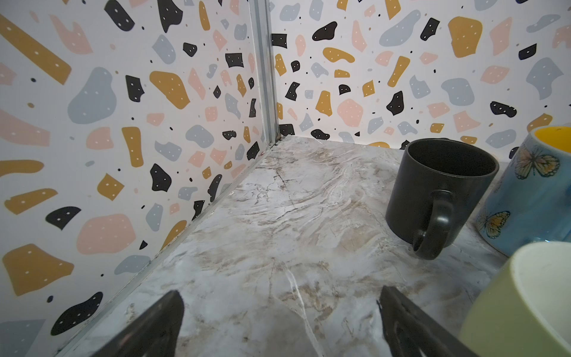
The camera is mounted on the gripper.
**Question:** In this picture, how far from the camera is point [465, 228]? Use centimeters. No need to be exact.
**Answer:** About 26 cm from the camera.

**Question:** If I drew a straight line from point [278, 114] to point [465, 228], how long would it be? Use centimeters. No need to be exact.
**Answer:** 45 cm

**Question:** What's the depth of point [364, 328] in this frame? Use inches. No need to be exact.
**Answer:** Depth: 7 in.

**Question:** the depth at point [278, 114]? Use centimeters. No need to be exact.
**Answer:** I'd estimate 55 cm.

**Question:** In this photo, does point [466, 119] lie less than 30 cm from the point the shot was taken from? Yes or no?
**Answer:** no

